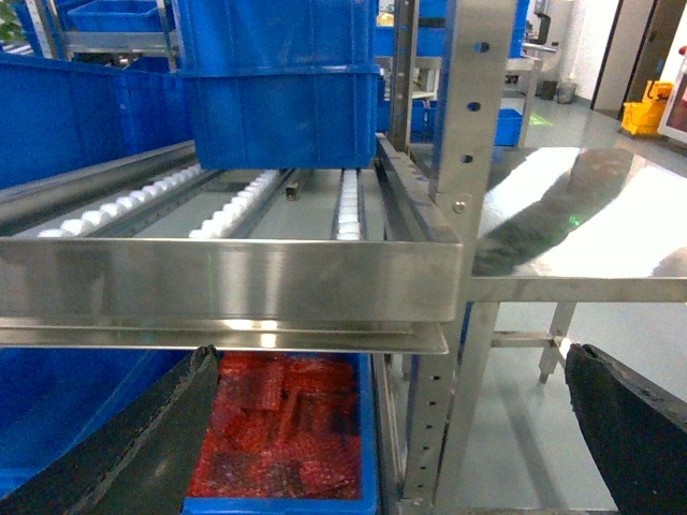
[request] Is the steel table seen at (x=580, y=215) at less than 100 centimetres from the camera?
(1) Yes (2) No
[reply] (1) Yes
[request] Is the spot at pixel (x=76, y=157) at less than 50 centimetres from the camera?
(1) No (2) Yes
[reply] (1) No
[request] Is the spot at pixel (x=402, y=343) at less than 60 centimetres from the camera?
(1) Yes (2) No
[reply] (1) Yes
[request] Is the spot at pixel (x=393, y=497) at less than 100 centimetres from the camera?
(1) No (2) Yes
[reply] (2) Yes
